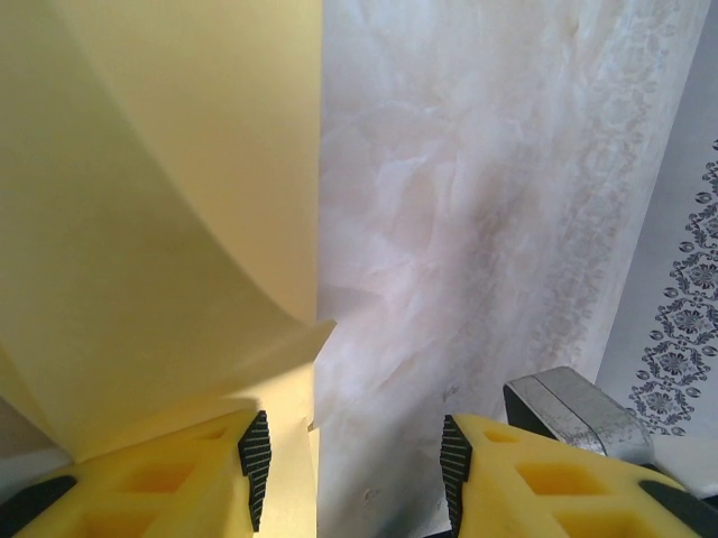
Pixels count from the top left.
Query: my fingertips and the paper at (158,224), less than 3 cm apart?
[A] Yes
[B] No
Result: B
